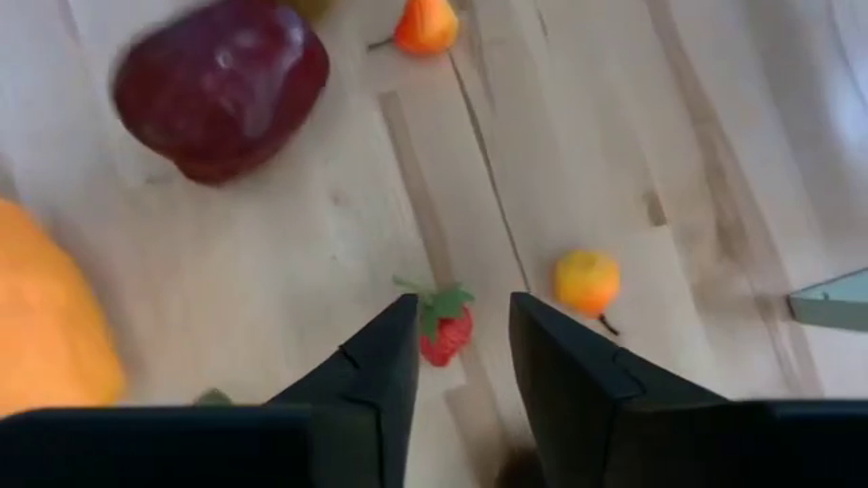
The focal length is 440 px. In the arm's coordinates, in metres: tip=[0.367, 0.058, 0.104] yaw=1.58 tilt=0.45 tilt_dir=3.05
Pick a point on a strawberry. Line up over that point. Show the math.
Strawberry: pixel (446, 330)
Going straight down, the gripper lands at: (444, 300)
Offset right in the picture ~ 0.001 m
Offset up in the picture ~ -0.013 m
Picture right, in the arm's axes = (cos(yaw), sin(yaw)) = (cos(1.58), sin(1.58)) = (-0.009, 1.000)
Picture up, in the arm's axes = (-sin(yaw), cos(yaw)) = (-1.000, -0.009)
Move = offset right * picture right + offset up * picture up = 0.001 * (-0.009, 1.000) + (-0.013) * (-1.000, -0.009) = (0.013, 0.001) m
Goal = tip + move = (0.367, 0.058) + (0.013, 0.001) = (0.380, 0.059) m
Length of the move = sqrt(0.013**2 + 0.001**2) = 0.013 m
Lined up before moving (within 0.02 m)? 0.013 < 0.02, so yes
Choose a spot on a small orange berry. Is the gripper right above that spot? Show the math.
Small orange berry: pixel (586, 283)
Going straight down, the gripper lands at: (444, 300)
Offset right in the picture ~ 0.067 m
Offset up in the picture ~ 0.007 m
Picture right, in the arm's axes = (cos(yaw), sin(yaw)) = (cos(1.58), sin(1.58)) = (-0.009, 1.000)
Picture up, in the arm's axes = (-sin(yaw), cos(yaw)) = (-1.000, -0.009)
Move = offset right * picture right + offset up * picture up = 0.067 * (-0.009, 1.000) + 0.007 * (-1.000, -0.009) = (-0.008, 0.067) m
Goal = tip + move = (0.367, 0.058) + (-0.008, 0.067) = (0.359, 0.125) m
Length of the move = sqrt((-0.008)**2 + 0.067**2) = 0.067 m
Lined up (within 0.02 m)? 0.067 >= 0.02, so no
